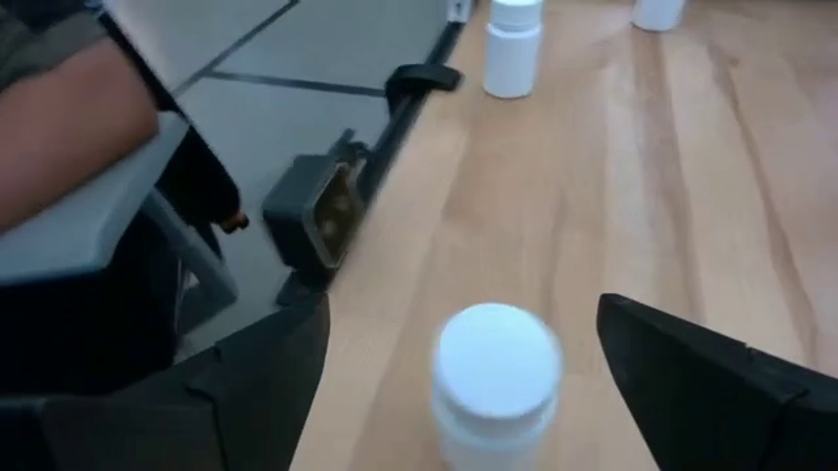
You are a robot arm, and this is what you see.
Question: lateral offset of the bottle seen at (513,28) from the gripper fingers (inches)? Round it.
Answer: 2 inches right

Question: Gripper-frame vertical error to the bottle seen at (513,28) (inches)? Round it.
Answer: 4 inches up

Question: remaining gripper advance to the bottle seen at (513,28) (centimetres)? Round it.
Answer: roughly 23 centimetres

